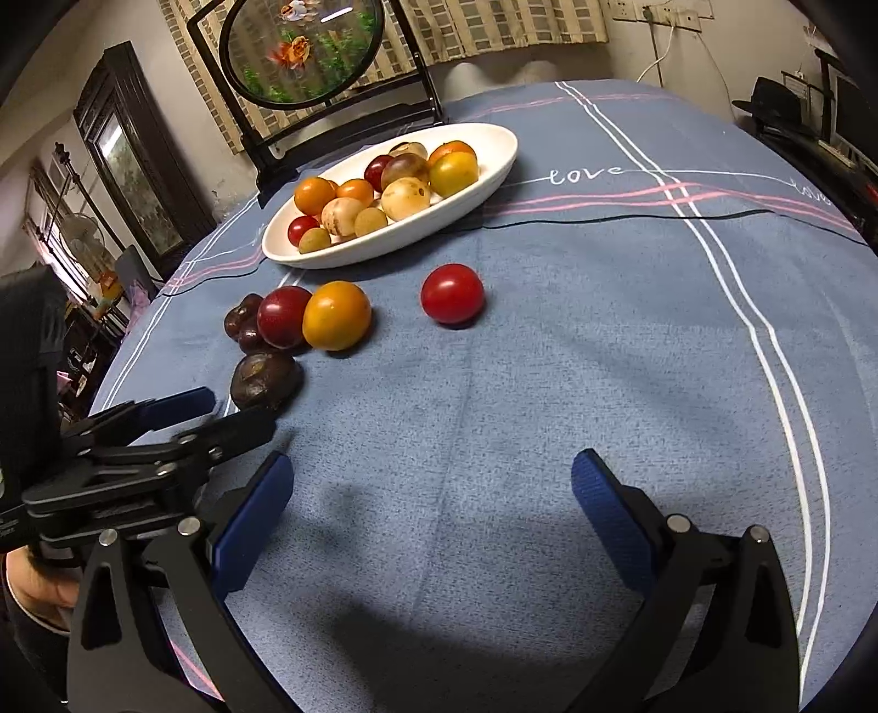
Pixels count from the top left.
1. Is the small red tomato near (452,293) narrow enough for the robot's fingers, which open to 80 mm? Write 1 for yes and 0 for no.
1
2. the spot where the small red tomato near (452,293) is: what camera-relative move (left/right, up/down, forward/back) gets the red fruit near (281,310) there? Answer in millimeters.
100 mm right / 3 mm up / 26 mm back.
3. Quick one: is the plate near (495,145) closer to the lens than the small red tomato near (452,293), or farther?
Farther.
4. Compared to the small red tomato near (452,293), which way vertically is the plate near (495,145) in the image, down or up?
Up.
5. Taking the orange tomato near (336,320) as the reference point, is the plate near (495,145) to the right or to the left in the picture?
Right.
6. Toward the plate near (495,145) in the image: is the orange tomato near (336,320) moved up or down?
Up.
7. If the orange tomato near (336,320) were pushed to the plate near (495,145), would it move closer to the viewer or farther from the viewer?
Farther.
